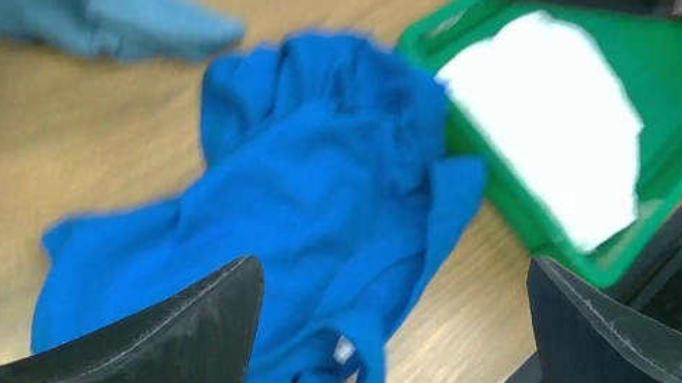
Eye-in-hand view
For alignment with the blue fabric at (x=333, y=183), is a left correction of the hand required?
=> yes
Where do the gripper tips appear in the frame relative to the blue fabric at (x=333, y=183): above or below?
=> below
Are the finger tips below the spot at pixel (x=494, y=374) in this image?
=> no
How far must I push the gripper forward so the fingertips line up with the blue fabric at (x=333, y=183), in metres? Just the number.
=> 0.172
